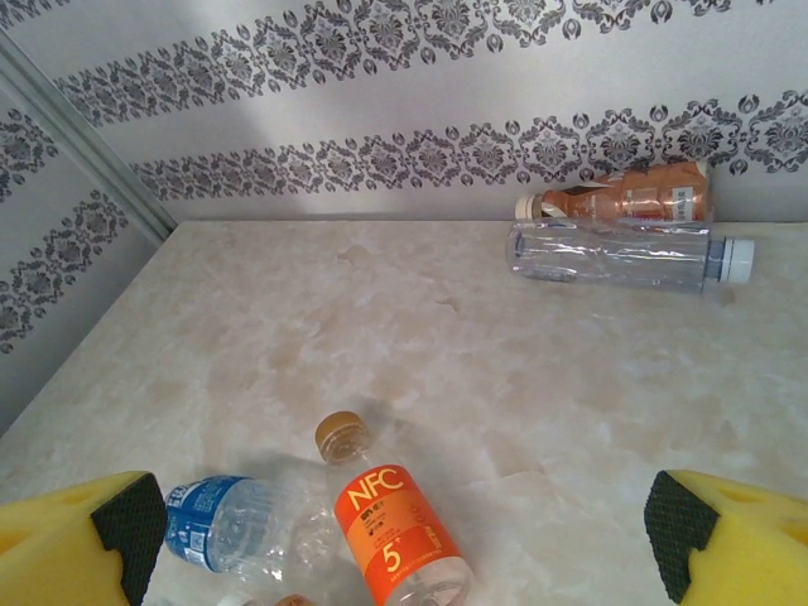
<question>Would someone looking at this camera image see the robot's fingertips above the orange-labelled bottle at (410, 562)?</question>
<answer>Yes.</answer>
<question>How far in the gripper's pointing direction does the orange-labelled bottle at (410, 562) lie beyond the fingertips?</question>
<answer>4.7 in.</answer>
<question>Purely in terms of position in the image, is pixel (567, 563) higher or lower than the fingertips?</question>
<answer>Lower.</answer>
